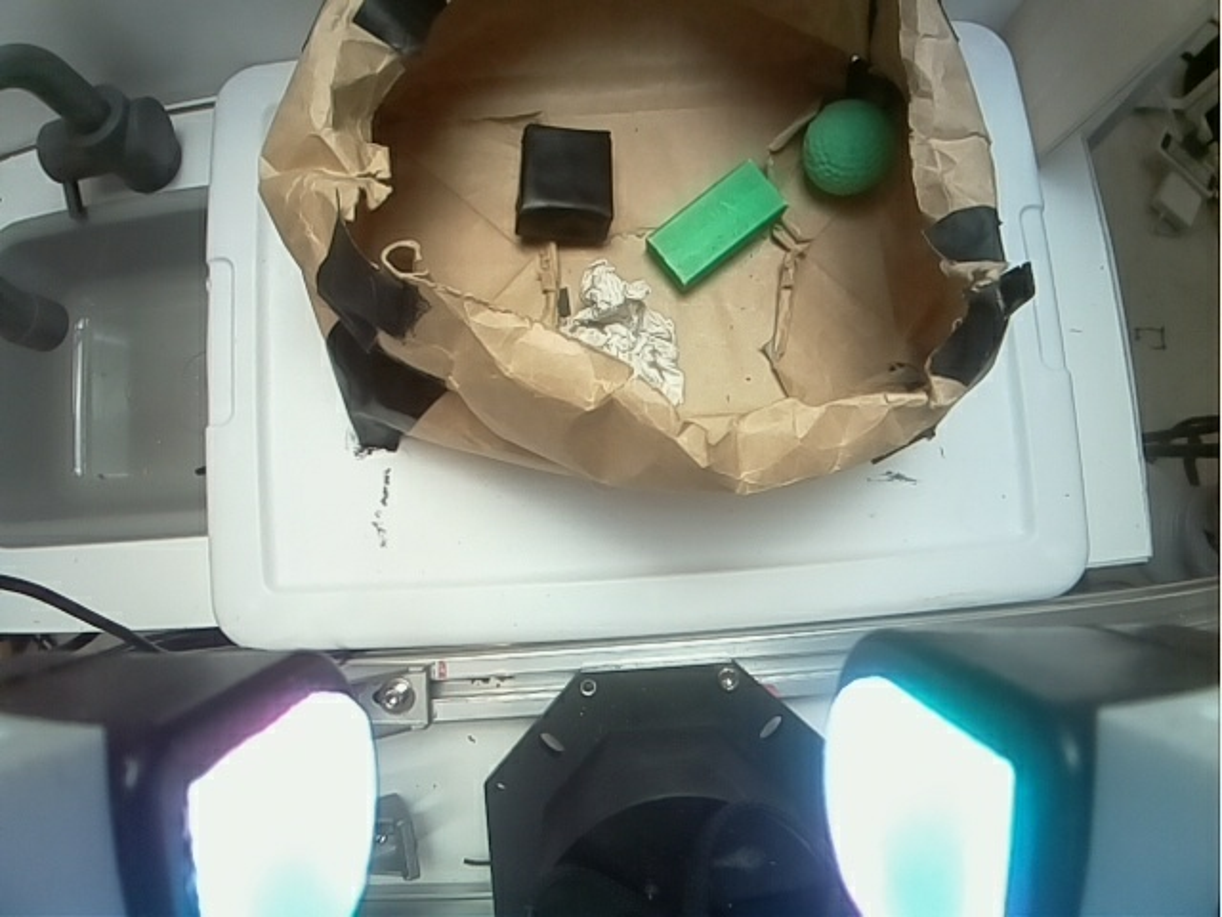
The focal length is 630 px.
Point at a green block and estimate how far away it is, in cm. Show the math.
Position in the image: (715, 226)
Edge pixels: (663, 266), (772, 182)
Apparent span = √((772 - 663)² + (266 - 182)²) = 138 px
Actual span ≈ 6.5 cm
Depth = focal length · actual span / apparent span = 630 · 6.5 / 138 = 29.7 cm
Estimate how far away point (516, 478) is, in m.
0.295
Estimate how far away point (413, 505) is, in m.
0.295
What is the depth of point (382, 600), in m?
0.291
